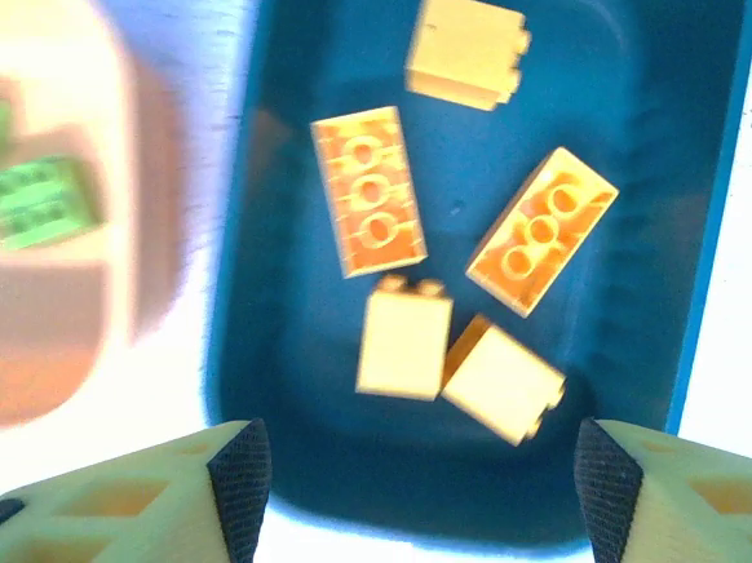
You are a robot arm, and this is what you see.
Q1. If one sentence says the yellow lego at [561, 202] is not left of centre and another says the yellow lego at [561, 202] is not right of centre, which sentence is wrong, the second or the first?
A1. The second

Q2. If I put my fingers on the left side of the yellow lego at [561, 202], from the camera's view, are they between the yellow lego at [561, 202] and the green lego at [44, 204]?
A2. Yes

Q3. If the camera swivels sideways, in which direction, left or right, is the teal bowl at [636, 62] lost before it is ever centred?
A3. Left

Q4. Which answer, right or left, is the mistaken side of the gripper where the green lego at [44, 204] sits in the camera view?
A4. Right

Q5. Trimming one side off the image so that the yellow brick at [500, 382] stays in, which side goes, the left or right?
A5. Left

